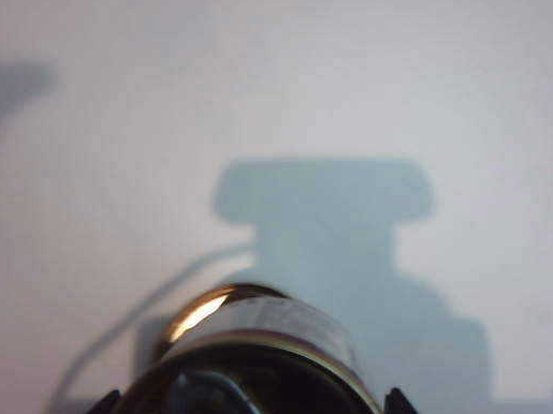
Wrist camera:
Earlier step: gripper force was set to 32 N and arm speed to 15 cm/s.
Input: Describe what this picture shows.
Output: A shiny metal can with a pale label is seen close up at the bottom of the view, against a plain pale surface with a large bluish-grey shadow on it.
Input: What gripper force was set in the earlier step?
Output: The gripper force was set to 32 N.
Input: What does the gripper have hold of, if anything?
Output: A can.
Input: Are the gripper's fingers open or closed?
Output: Partly open, around an object.
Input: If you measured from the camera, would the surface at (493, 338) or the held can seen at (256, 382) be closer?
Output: The held can seen at (256, 382)
